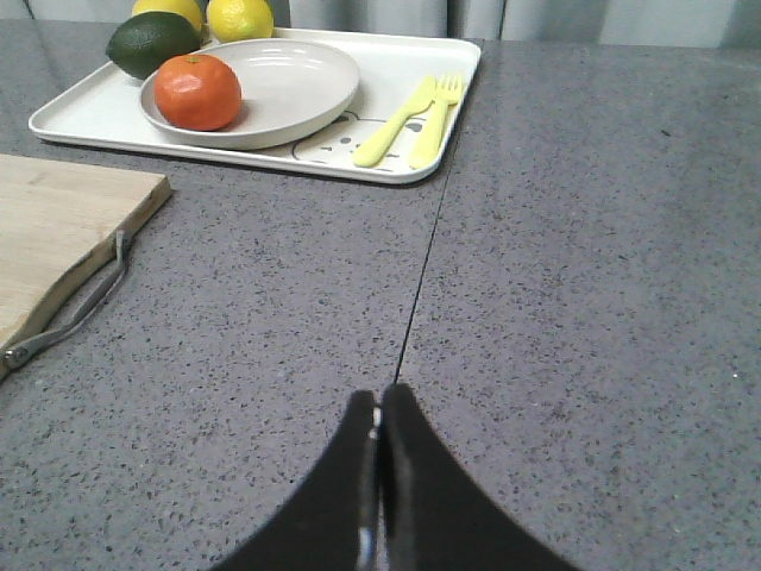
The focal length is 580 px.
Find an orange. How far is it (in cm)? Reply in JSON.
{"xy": [196, 88], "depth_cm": 47.8}
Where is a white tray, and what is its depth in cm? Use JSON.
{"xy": [96, 113], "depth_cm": 55.9}
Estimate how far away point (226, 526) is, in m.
0.26
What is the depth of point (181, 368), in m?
0.33
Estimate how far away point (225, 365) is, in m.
0.33
